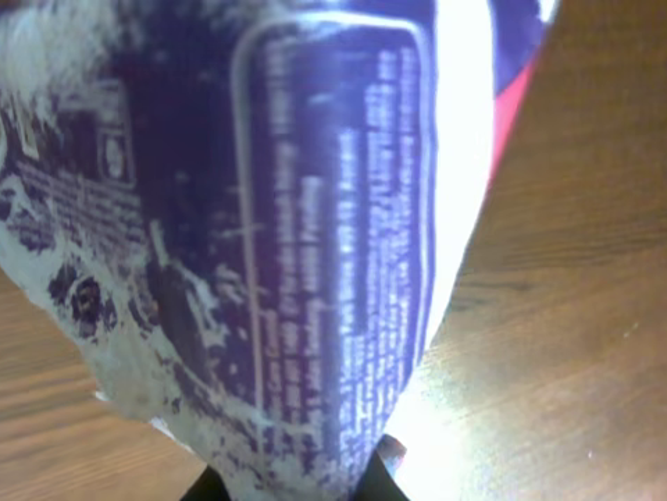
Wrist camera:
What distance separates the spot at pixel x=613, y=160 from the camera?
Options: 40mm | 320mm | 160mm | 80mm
320mm
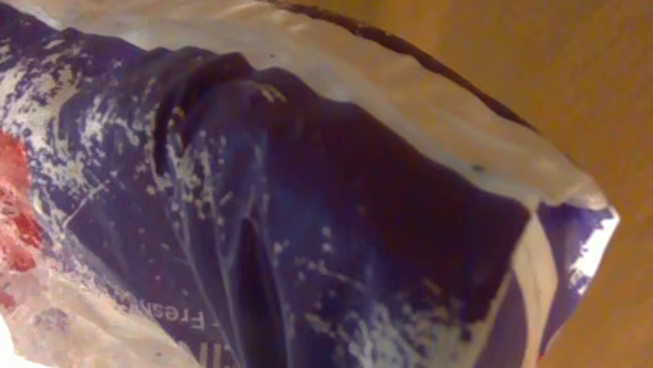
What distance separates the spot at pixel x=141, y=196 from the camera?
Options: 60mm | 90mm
90mm
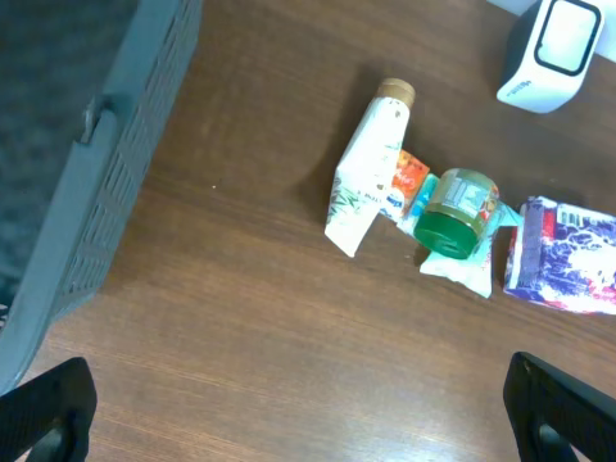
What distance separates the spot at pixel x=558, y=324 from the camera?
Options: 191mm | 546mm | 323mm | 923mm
546mm
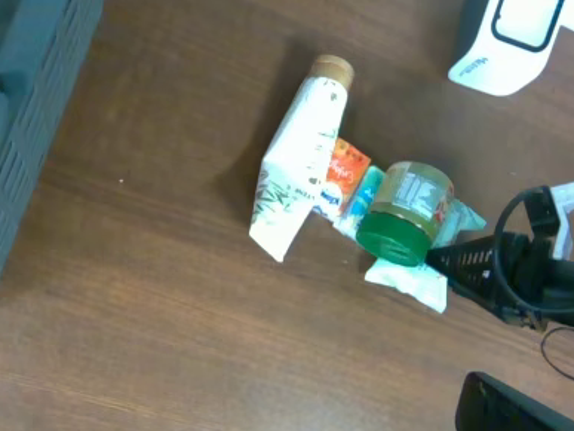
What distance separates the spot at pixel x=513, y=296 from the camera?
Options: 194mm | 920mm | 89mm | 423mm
423mm
